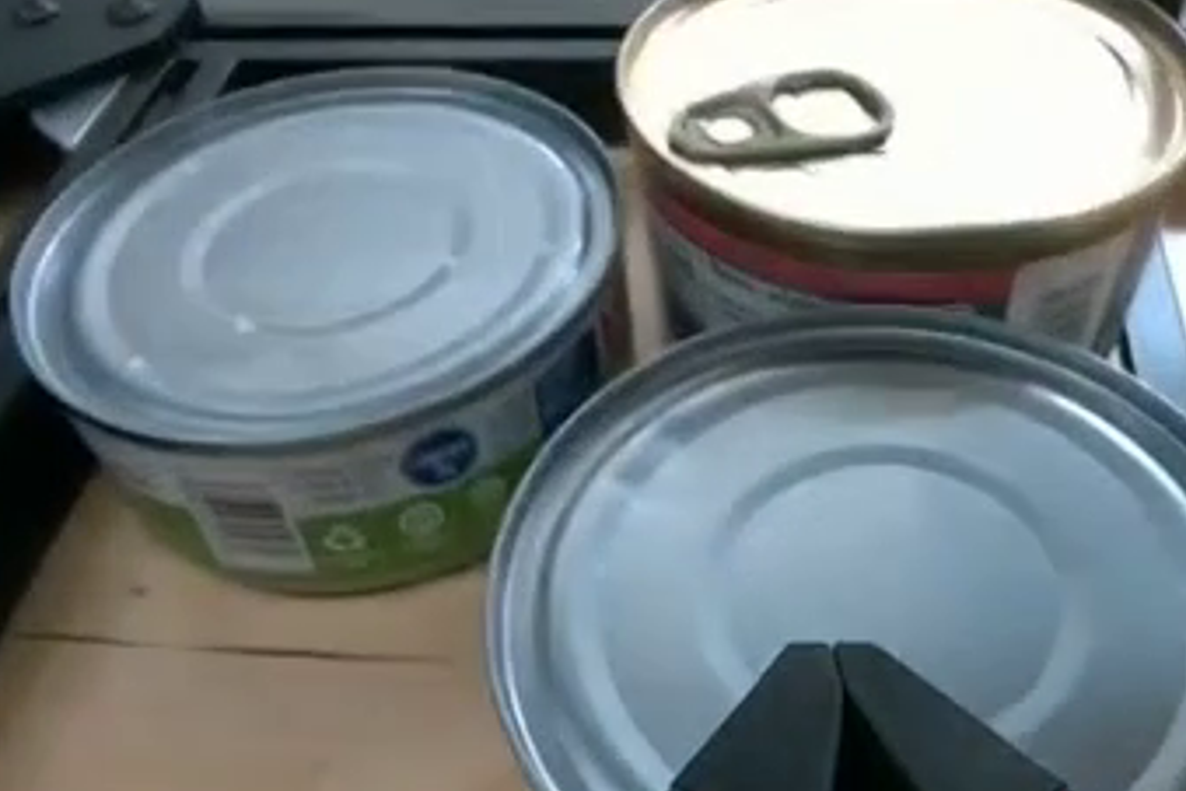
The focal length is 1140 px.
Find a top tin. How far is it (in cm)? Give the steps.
Position in the image: (316, 260)
Endpoints: (20, 330), (610, 183)
Size in the image = √((610 - 20)² + (330 - 183)²) = 608 px
Physical size ≈ 8.4 cm
Distance = focal length · physical size / size in the image = 1140 · 8.4 / 608 = 15.8 cm
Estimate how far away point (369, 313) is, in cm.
15.6
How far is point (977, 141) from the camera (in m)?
0.16
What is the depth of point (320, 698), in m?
0.15
